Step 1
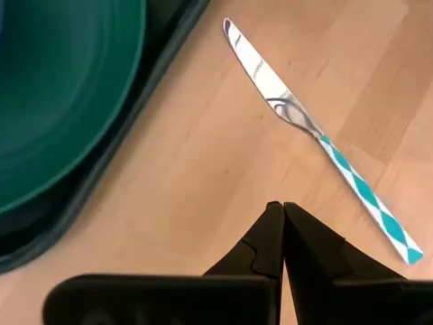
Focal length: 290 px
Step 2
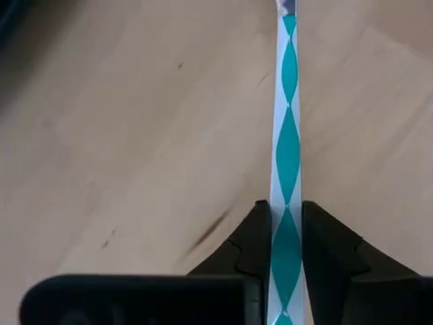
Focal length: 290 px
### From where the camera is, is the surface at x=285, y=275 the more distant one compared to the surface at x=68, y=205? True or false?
False.

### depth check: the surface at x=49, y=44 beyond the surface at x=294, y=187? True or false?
True.

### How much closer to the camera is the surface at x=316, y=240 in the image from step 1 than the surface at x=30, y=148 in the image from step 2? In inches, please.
3.9

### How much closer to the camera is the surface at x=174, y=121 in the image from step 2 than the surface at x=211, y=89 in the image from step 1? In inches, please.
2.7

